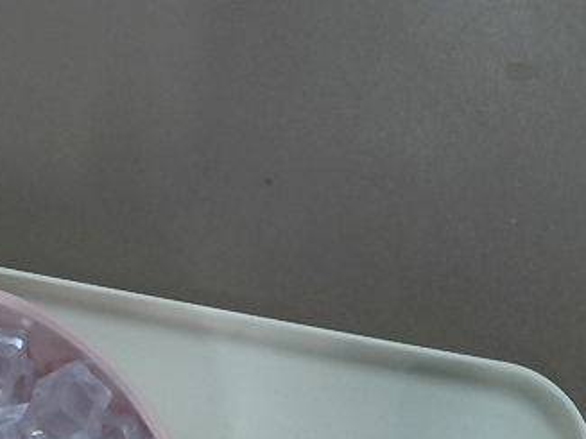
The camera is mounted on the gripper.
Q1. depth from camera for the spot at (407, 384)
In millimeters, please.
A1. 329

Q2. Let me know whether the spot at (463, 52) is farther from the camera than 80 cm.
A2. No.

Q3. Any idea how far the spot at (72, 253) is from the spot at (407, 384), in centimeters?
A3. 14.8

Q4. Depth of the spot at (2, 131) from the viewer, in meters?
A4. 0.357

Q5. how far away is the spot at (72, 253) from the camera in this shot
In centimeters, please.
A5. 34.6

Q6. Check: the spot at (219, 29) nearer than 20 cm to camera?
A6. No.

